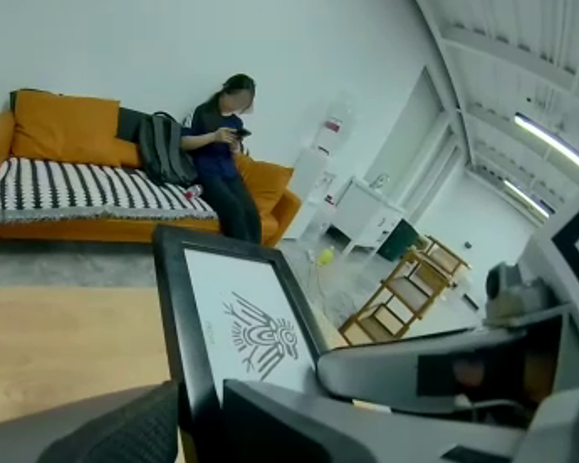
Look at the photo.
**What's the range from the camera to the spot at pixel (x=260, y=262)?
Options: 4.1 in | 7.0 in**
7.0 in

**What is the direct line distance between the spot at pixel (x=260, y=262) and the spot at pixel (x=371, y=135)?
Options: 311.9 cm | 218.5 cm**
311.9 cm

